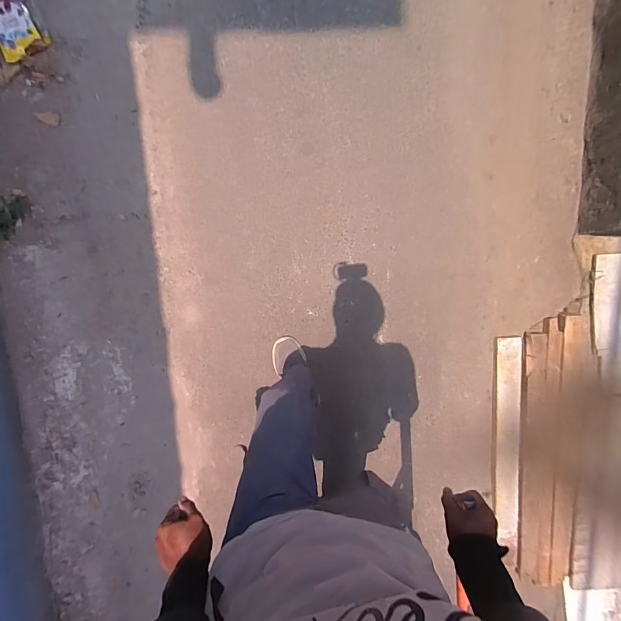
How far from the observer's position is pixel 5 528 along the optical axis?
112.7 centimetres

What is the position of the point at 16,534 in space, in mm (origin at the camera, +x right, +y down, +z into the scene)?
(-931, 710, 1167)

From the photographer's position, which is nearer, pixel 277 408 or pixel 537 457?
pixel 277 408

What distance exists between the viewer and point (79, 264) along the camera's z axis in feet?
3.93

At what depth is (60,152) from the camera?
116.6 centimetres

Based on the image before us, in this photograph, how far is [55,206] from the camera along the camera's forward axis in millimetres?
1181

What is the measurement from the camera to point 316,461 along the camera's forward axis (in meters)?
1.31

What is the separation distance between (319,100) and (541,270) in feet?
3.17

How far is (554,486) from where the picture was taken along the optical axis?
52.53 inches

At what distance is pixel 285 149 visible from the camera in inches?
47.09

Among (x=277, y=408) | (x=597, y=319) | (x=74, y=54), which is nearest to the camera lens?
(x=277, y=408)

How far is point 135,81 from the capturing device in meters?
1.15

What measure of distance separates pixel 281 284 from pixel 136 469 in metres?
0.85

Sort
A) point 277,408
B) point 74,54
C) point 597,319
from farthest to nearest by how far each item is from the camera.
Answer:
point 597,319
point 74,54
point 277,408

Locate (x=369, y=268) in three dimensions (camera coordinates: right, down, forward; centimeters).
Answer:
(20.3, -14.6, 125.9)

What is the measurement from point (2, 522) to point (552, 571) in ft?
6.18

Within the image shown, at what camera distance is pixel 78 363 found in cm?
124.8

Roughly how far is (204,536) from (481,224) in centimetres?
121.3

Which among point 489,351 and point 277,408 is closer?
point 277,408

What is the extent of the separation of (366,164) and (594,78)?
79.0 centimetres

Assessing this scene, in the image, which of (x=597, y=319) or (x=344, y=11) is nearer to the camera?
(x=344, y=11)

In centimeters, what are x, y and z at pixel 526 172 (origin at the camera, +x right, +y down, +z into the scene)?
(74.3, -47.4, 125.2)

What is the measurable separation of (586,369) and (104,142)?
1798 mm
